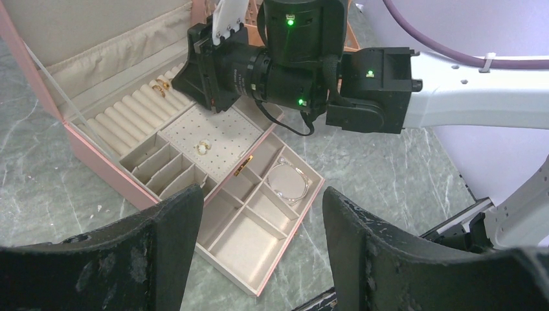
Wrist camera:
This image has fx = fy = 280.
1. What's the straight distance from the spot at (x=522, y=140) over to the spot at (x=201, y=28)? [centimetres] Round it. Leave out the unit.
76
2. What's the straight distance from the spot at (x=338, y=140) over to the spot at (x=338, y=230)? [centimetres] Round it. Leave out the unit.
49
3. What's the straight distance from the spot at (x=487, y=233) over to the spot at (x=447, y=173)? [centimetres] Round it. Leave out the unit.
28
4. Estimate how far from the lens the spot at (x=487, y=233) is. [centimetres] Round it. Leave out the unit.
45
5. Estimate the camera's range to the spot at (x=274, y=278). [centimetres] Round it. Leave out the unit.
40
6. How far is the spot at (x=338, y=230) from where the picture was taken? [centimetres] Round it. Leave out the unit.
11
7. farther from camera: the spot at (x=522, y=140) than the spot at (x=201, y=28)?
Yes
